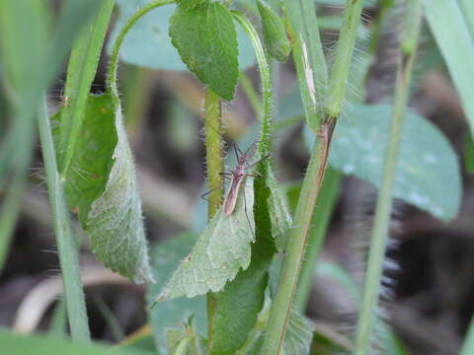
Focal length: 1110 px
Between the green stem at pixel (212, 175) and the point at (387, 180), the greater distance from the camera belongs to the point at (387, 180).
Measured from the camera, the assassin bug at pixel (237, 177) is 8.8 inches away.
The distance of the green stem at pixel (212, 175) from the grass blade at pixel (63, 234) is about 1.3 inches.
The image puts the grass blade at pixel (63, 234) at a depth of 8.5 inches.
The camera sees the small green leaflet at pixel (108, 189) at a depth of 8.7 inches.
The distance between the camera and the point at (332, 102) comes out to 8.2 inches.
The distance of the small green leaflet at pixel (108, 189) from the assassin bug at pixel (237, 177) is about 1.0 inches.
